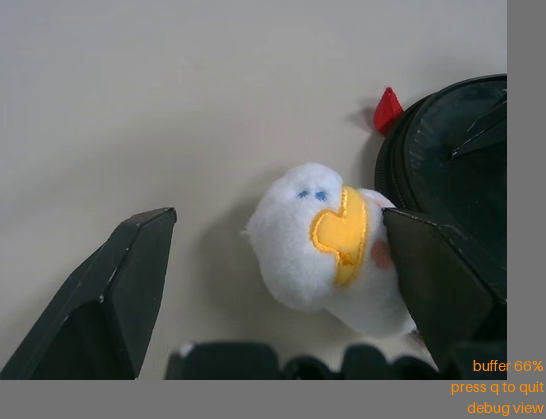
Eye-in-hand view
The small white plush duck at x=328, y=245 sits 9.6 centimeters from the camera.
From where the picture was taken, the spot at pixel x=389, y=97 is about 17.0 centimeters away.
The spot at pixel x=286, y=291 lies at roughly 9.8 centimeters from the camera.
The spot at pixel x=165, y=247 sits 9.3 centimeters from the camera.
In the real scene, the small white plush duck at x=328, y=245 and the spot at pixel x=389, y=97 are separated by 11.5 centimeters, point to point.
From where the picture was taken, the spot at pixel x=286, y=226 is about 10.1 centimeters away.
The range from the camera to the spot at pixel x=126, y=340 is 6.4 centimeters.
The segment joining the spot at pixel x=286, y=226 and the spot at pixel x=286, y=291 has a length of 2.1 centimeters.
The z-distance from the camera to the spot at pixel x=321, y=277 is 9.5 centimeters.
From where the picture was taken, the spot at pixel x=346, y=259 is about 9.5 centimeters away.
